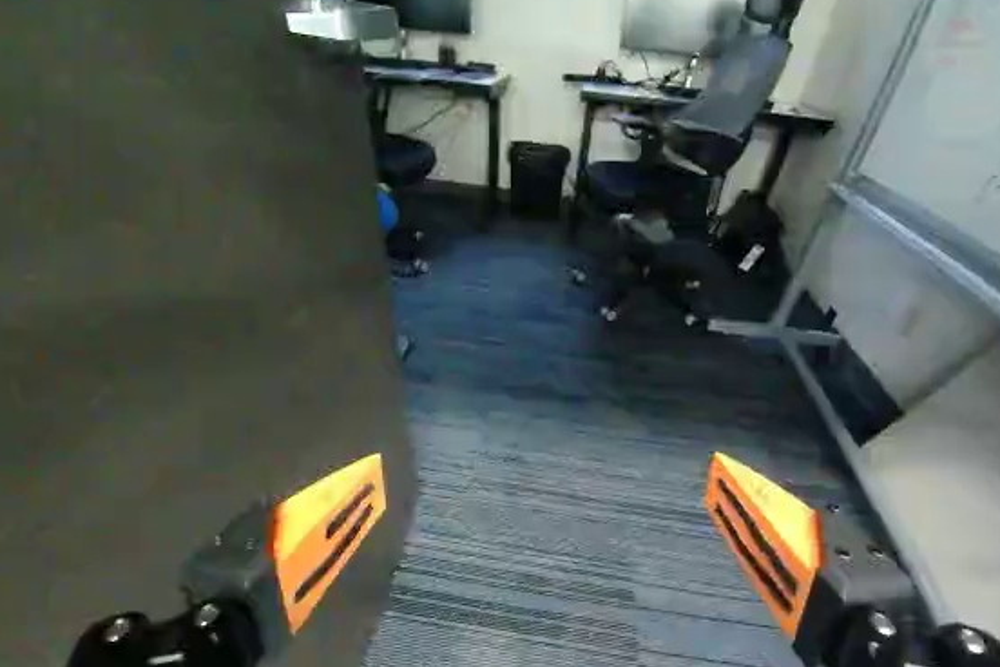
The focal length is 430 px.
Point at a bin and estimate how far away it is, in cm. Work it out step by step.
Pixel: (538, 178)
Edges: (509, 181), (562, 181)
Span in pixels = 562 − 509 = 53 px
Physical span ≈ 32.3 cm
Distance from the camera = focal length × physical span / span in pixels = 430 × 32.3 / 53 = 262.1 cm
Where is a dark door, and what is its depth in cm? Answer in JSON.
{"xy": [142, 278], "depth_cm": 27.8}
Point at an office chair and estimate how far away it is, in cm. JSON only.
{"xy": [720, 96], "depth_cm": 161.7}
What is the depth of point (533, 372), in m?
1.566
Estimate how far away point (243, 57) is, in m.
0.337
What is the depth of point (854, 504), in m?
1.219
